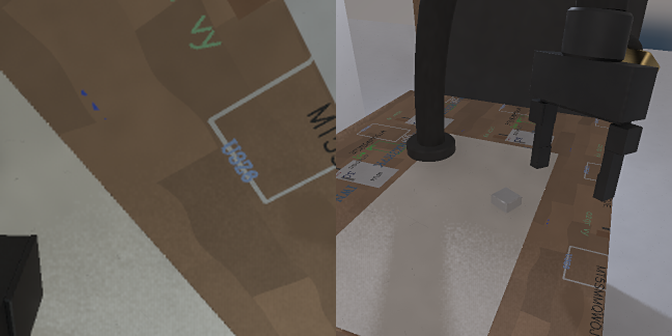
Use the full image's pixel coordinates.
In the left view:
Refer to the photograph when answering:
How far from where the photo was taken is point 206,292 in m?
0.290

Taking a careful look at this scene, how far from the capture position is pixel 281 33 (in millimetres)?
208

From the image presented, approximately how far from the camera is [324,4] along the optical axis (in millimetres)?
871

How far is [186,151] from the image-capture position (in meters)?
0.235

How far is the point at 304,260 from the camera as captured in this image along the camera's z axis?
0.282 metres

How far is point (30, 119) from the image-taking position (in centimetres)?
21.7
